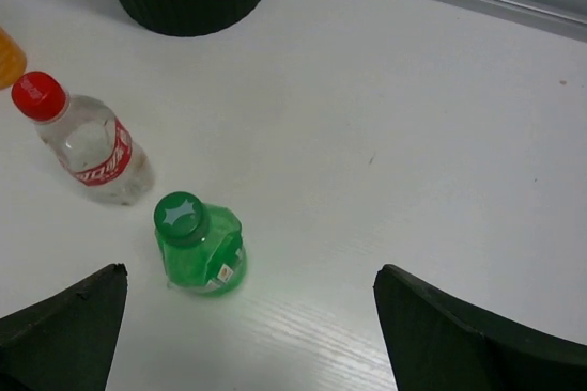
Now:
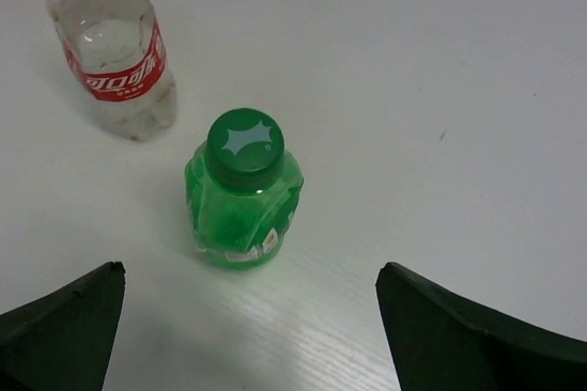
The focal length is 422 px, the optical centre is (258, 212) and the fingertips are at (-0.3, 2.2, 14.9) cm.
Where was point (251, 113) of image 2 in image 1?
[180, 195]
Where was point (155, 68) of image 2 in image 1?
[124, 154]
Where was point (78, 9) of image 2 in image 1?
[59, 131]
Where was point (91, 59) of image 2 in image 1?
[76, 161]
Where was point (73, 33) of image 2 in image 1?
[59, 147]
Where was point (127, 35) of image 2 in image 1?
[98, 139]
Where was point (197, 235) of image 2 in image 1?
[168, 278]
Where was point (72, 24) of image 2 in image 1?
[57, 142]
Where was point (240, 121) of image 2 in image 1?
[173, 201]
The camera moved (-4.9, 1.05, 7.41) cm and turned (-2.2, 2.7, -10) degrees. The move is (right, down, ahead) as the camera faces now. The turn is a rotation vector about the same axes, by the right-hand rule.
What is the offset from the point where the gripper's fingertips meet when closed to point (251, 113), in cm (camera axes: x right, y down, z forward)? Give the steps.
Match in image 1: (180, 195)
Lens distortion: small
Without the rotation = (180, 195) rotated by (2.2, -2.7, 10) degrees = (165, 163)
Parallax in x = 165 - 251 = -86 px
Pixels from centre = 165 - 258 = -93 px
Depth = (focal length * move right - pixels from centre * move ahead) / parallax = (422 * (-4.9) - (-93) * 7.41) / (-86) = (-2067.8 - (-689.13)) / (-86) = -1378.67 / (-86) = 16.0 cm
Right of the camera = (x - centre x) * depth / focal length = (251 - 258) * 16.0 / 422 = -0.3 cm
Down from the camera = (y - centre y) * depth / focal length = (113 - 212) * 16.0 / 422 = -3.8 cm
From the fingertips = (right, down, depth) - fingertips = (-0.3, -3.8, 16.0) - (-0.3, 2.2, 14.9) = (0.0, -6.0, 1.1) cm
Between the fingers? no
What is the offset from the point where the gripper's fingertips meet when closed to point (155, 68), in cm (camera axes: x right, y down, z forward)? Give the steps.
Match in image 1: (124, 154)
Lens distortion: small
Without the rotation = (124, 154) rotated by (2.2, -2.7, 10) degrees = (115, 112)
Parallax in y = 112 - 68 = 44 px
Pixels from centre = 112 - 212 = -100 px
Depth = (focal length * move down - pixels from centre * move ahead) / parallax = (422 * 1.05 - (-100) * 7.41) / 44 = (443.1 - (-741)) / 44 = 1184.1 / 44 = 26.9 cm
Right of the camera = (x - centre x) * depth / focal length = (155 - 258) * 26.9 / 422 = -6.6 cm
Down from the camera = (y - centre y) * depth / focal length = (68 - 212) * 26.9 / 422 = -9.2 cm
From the fingertips = (right, down, depth) - fingertips = (-6.6, -9.2, 26.9) - (-0.3, 2.2, 14.9) = (-6.3, -11.4, 12.0) cm
Between the fingers? no
